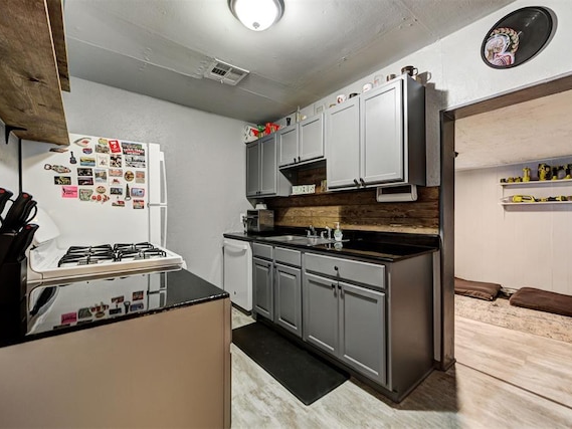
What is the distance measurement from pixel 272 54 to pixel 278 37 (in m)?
0.23

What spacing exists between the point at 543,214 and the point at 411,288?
3899 mm

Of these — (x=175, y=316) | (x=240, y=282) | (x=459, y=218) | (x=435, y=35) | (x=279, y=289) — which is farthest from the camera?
(x=459, y=218)

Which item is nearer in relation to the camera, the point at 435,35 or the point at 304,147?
the point at 435,35

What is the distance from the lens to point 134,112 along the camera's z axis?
9.68 ft

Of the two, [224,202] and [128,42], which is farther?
[224,202]

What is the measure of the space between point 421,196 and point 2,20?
7.96 feet

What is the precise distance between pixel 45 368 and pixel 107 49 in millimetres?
2364

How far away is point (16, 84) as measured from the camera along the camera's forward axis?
1.15 m

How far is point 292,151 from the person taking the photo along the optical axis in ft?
9.80

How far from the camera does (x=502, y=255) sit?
4.49 meters

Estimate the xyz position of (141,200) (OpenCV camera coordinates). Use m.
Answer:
(-1.19, -0.12, 2.26)

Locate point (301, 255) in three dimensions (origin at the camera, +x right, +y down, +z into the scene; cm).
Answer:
(14, 36, 233)

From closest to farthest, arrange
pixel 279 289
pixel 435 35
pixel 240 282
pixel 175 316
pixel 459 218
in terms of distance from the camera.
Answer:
pixel 175 316 < pixel 435 35 < pixel 279 289 < pixel 240 282 < pixel 459 218

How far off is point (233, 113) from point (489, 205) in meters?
4.64

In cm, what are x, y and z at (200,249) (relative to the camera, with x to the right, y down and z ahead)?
(-106, 44, 340)

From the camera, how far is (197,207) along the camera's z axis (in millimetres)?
3390

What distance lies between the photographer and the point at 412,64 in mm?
2196

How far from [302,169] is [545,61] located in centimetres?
225

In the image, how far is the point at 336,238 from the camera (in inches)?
109

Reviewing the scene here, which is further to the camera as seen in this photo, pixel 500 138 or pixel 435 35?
pixel 500 138

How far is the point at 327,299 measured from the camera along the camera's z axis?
2.09m

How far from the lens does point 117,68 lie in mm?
2459
